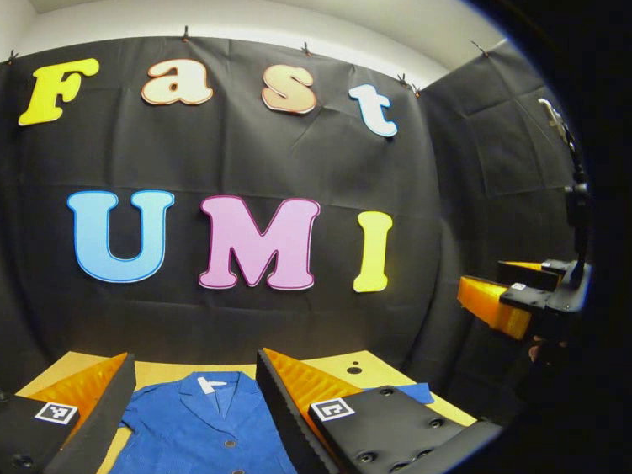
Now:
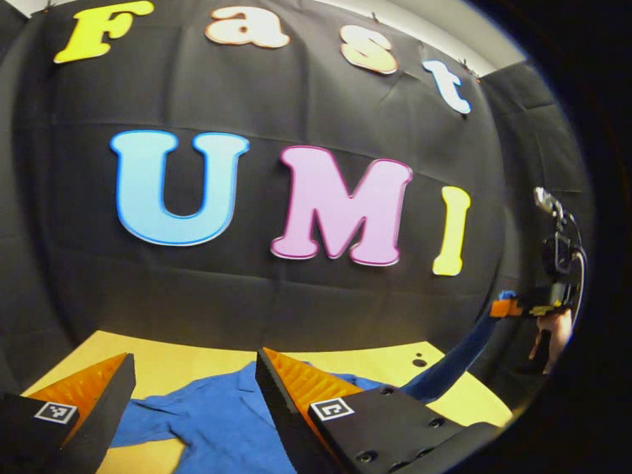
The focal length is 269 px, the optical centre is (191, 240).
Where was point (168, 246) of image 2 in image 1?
[116, 283]
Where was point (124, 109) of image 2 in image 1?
[75, 172]
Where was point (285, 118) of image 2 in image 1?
[205, 171]
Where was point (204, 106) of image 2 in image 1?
[139, 166]
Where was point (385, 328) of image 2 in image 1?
[316, 341]
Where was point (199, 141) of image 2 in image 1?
[135, 198]
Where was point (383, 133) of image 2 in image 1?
[294, 174]
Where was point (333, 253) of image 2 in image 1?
[251, 282]
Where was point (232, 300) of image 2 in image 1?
[172, 323]
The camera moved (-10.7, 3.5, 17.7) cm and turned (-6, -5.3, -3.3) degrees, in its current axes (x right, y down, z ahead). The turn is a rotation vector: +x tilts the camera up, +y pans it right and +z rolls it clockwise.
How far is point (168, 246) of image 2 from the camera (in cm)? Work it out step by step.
Same point in image 1: (116, 283)
Lens distortion: too large to triangulate
Estimated depth ~ 67.8 cm
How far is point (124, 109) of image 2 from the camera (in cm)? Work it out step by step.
Same point in image 1: (75, 172)
Lens distortion: too large to triangulate
Estimated depth ~ 62.2 cm
